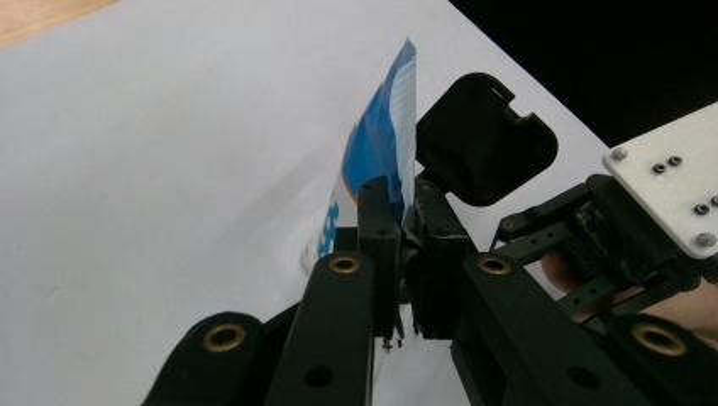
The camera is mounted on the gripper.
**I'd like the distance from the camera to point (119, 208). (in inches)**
~10.1 in

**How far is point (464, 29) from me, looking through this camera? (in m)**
~0.488 m

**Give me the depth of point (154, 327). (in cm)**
~23.8 cm

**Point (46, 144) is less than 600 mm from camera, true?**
yes

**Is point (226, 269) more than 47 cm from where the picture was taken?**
no

